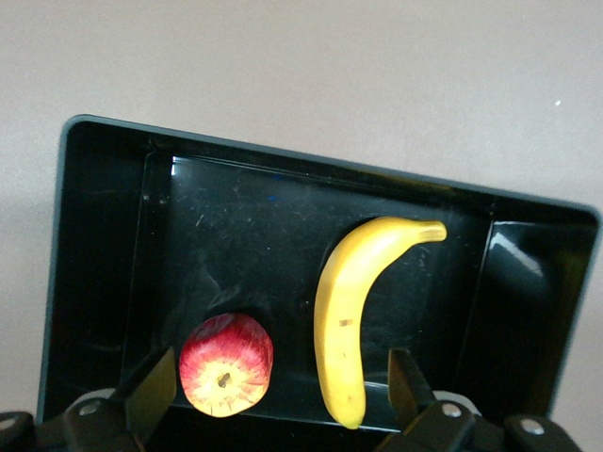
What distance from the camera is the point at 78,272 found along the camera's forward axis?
0.23 meters

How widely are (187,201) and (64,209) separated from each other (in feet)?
0.34

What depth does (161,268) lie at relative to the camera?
30.8 cm

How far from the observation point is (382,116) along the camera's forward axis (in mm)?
302

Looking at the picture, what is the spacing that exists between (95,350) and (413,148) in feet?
0.96

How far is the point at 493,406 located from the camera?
11.29 inches

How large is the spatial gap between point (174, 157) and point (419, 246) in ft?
0.72

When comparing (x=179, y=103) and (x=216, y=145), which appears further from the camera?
(x=179, y=103)

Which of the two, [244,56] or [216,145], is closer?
[216,145]

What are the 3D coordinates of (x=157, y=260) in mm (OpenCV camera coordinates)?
(-123, 26, 307)

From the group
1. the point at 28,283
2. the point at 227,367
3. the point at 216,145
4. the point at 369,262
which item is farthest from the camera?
the point at 28,283

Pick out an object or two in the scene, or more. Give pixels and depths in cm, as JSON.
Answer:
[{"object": "red apple", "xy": [227, 365], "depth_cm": 25.4}, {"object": "banana", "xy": [350, 315], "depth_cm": 28.0}, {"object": "box", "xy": [236, 227], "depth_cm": 30.7}]

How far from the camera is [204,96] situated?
0.959 ft

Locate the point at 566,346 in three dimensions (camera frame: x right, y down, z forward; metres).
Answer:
(0.169, 0.075, 0.234)

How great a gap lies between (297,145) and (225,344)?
16.4 cm

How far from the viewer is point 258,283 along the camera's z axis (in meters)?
0.31

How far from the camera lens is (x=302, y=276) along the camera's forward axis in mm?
316

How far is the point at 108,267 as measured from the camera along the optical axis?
0.27 m
